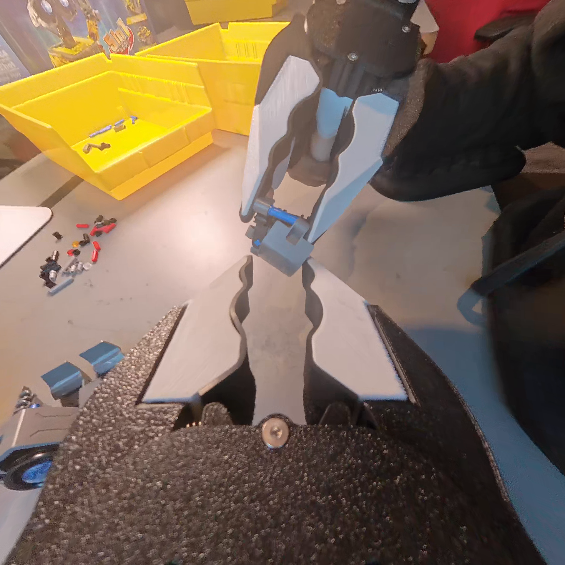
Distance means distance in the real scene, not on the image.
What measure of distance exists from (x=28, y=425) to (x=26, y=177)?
489mm

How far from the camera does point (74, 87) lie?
432 mm

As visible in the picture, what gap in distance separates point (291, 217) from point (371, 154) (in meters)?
0.058

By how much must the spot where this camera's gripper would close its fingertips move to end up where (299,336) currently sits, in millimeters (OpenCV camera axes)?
(14, 60, 45)

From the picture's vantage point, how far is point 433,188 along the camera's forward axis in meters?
0.268

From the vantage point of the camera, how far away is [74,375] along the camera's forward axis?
18.3cm

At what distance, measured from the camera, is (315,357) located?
7.4 cm

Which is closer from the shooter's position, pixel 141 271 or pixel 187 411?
pixel 187 411

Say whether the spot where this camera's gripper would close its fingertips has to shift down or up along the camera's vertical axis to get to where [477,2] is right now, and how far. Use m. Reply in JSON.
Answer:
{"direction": "up", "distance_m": 0.732}

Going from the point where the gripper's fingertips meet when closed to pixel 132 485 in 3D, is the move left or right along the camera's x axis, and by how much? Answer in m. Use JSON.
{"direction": "left", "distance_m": 0.028}

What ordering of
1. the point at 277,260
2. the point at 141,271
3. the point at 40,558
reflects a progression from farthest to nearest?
1. the point at 141,271
2. the point at 277,260
3. the point at 40,558

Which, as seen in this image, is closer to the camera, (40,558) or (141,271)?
(40,558)

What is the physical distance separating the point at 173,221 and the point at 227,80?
22.9 centimetres

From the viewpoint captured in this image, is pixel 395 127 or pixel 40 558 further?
pixel 395 127

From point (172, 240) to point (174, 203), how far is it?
7.5cm

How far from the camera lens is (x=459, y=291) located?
20.6cm

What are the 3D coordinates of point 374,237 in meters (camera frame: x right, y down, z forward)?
(0.097, -0.047, 0.251)

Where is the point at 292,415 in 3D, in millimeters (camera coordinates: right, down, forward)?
(7, 93, 166)

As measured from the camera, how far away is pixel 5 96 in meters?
0.381

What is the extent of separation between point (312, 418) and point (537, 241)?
22.1cm

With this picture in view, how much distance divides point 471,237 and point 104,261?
0.398 meters

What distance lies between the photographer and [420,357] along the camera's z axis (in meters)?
0.074

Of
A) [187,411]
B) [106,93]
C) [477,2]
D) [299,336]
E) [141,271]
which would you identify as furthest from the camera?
[477,2]

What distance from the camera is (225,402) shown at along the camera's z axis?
0.070 meters

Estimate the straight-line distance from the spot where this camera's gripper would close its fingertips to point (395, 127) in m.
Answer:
0.099

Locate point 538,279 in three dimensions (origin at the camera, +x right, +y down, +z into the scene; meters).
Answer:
(0.183, -0.002, 0.170)

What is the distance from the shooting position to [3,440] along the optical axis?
13.2 cm
